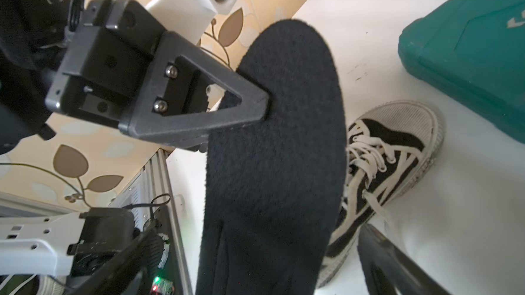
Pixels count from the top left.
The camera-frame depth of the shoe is twenty-three centimetres.
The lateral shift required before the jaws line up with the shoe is sixteen centimetres to the right.
